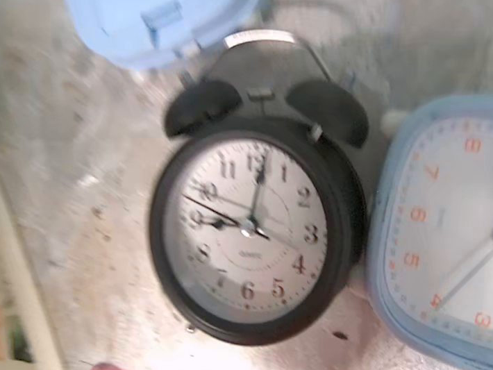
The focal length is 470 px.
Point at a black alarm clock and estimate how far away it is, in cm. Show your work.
Position in the image: (258, 205)
Edges: (238, 344), (288, 33)
Span in the image = sqrt((288 - 238)**2 + (344 - 33)**2) = 315 px
True span ~ 12.9 cm
Depth = focal length * true span / span in the image = 470 * 12.9 / 315 = 19.2 cm
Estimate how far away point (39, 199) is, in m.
0.260
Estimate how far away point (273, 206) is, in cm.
18.4
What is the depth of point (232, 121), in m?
0.189
